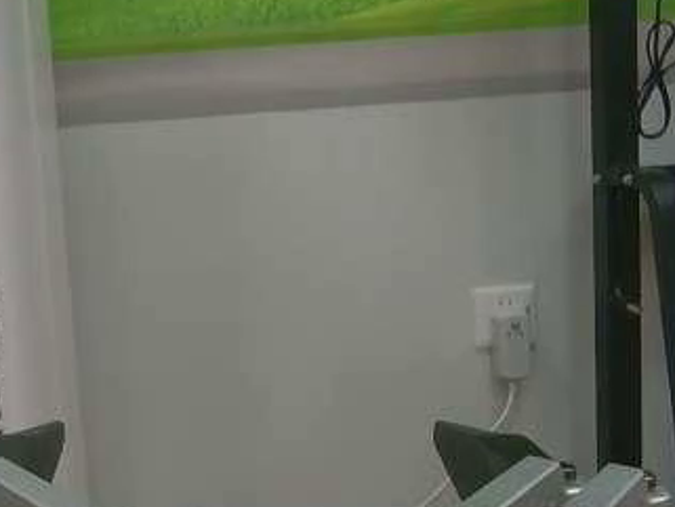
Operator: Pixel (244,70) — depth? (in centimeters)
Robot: 108 centimeters
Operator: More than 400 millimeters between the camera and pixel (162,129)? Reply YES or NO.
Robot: YES
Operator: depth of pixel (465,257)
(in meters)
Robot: 1.17 meters
